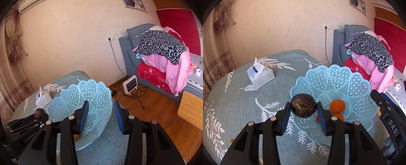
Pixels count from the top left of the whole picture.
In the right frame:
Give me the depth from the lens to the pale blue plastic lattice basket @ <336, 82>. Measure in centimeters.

That's 23.2 centimeters.

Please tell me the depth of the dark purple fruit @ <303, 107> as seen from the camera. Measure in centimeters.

The dark purple fruit @ <303, 107> sits about 10.5 centimeters away.

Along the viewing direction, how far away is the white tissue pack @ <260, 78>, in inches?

Its depth is about 10.0 inches.

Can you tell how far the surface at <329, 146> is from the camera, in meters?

About 0.123 meters from the camera.

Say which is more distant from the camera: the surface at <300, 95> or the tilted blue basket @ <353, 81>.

It would be the tilted blue basket @ <353, 81>.

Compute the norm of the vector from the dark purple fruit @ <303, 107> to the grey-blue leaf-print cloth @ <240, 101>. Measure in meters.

About 0.262 meters.

